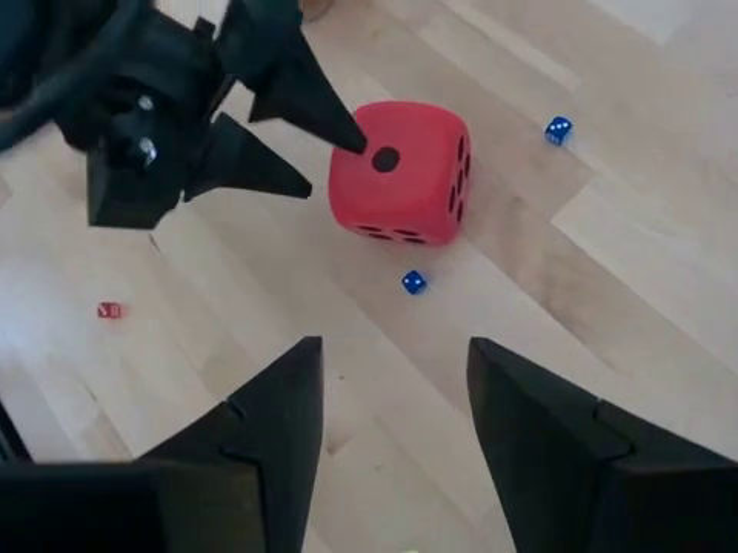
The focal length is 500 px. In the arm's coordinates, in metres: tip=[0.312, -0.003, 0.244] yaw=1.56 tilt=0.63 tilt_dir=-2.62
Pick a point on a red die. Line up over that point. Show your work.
Red die: pixel (398, 186)
Spot straight below the gripper: (498, 361)
Gap right in the image ≈ -0.047 m
Gap up in the image ≈ 0.103 m
Image right, in the arm's axes = (cos(yaw), sin(yaw)) = (cos(1.56), sin(1.56)) = (0.011, 1.000)
Image up, in the arm's axes = (-sin(yaw), cos(yaw)) = (-1.000, 0.011)
Move = gap right × image right + gap up × image up = -0.047 × (0.011, 1.000) + 0.103 × (-1.000, 0.011) = (-0.104, -0.046) m
Target = tip + move = (0.312, -0.003) + (-0.104, -0.046) = (0.208, -0.049) m
Length of the move = √((-0.104)² + (-0.046)²) = 0.114 m
Already lined up (within 0.02 m)? 0.114 ≥ 0.02, so no
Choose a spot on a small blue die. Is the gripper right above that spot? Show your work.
Small blue die: pixel (560, 128)
Spot straight below the gripper: (498, 361)
Gap right in the image ≈ 0.050 m
Gap up in the image ≈ 0.161 m
Image right, in the arm's axes = (cos(yaw), sin(yaw)) = (cos(1.56), sin(1.56)) = (0.011, 1.000)
Image up, in the arm's axes = (-sin(yaw), cos(yaw)) = (-1.000, 0.011)
Move = gap right × image right + gap up × image up = 0.050 × (0.011, 1.000) + 0.161 × (-1.000, 0.011) = (-0.160, 0.052) m
Target = tip + move = (0.312, -0.003) + (-0.160, 0.052) = (0.152, 0.049) m
Length of the move = √((-0.160)² + 0.052²) = 0.168 m
Lined up (within 0.02 m)? 0.168 ≥ 0.02, so no
